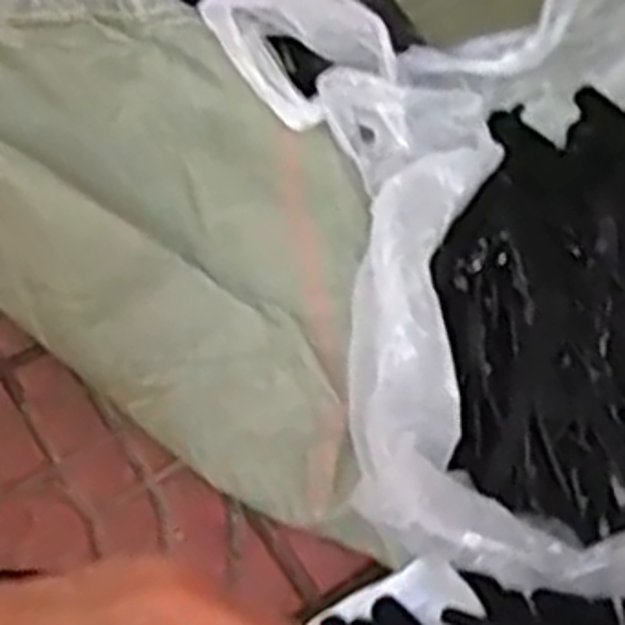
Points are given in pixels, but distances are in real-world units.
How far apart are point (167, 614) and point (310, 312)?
1.617ft

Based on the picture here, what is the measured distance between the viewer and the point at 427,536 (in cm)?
62.4

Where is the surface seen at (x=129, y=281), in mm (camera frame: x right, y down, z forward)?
(-107, -18, 723)

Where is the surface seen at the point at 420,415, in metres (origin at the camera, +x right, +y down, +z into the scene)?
(0.057, 0.054, 0.651)

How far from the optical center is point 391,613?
2.162 ft

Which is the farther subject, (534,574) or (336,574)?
(336,574)

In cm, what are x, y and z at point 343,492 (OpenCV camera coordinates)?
(1.7, 9.7, 66.5)

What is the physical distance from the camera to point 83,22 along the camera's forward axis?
75.2cm

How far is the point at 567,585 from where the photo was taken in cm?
63.5

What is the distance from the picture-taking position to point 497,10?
994 mm

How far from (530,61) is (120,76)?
0.288m

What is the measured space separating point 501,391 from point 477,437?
2.8 cm

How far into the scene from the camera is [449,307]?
0.698 meters

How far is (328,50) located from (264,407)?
0.217 metres

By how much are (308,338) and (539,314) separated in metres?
0.130

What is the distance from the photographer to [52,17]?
2.441ft

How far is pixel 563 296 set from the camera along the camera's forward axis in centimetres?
67.4

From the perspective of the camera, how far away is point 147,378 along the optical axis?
723mm

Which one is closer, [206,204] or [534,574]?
[534,574]

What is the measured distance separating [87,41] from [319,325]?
0.230 metres

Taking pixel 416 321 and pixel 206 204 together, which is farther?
pixel 206 204
